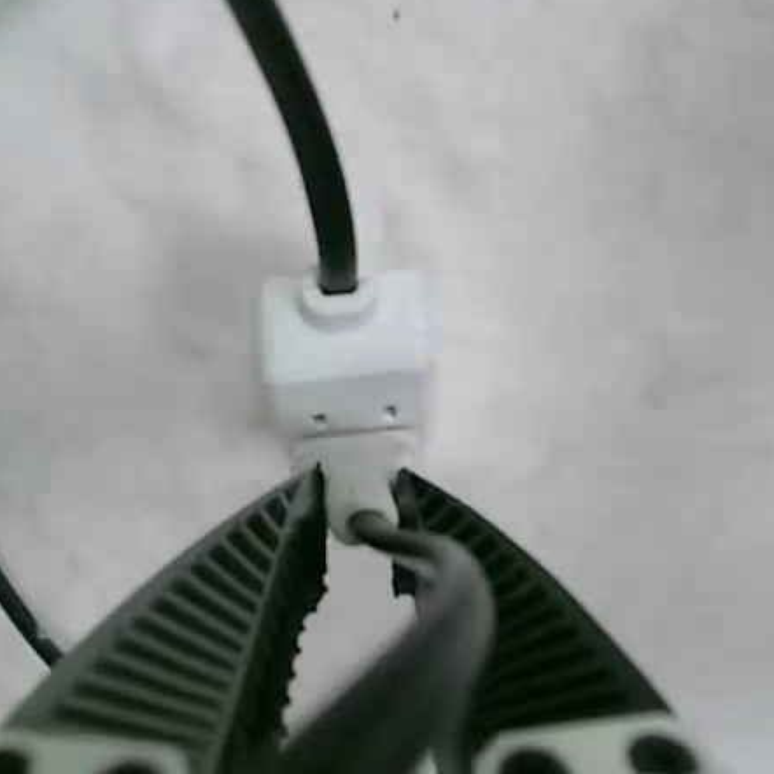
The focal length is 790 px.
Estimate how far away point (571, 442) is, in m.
0.177
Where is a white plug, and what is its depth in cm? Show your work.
Position in the image: (345, 361)
Edge pixels: (341, 295), (357, 512)
Apparent span = sqrt((357 - 341)^2 + (512 - 295)^2) = 218 px
True span: about 3.3 cm
Depth = focal length * true span / apparent span = 790 * 3.3 / 218 = 12.0 cm
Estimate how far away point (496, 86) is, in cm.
14.4
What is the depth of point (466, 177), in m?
0.151
